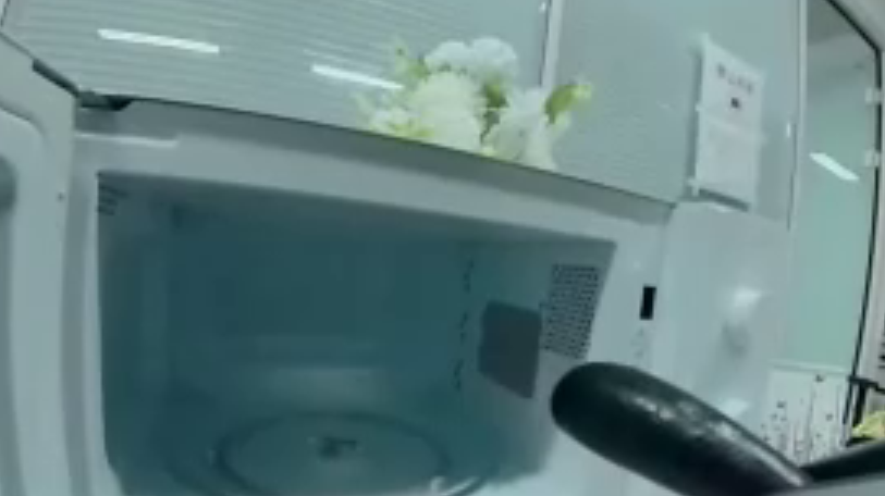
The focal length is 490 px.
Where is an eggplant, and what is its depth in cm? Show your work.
Position in the image: (671, 429)
Edges: (657, 482), (698, 400)
Size in the image = √((698 − 657)² + (482 − 400)²) = 92 px
Physical size ≈ 3.6 cm
Distance = focal length × physical size ÷ size in the image = 490 × 3.6 ÷ 92 = 19.2 cm
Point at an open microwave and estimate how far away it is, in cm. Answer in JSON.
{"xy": [305, 367], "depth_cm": 48.2}
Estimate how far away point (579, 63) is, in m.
1.07
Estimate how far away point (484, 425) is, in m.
0.44
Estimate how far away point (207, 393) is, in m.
0.41
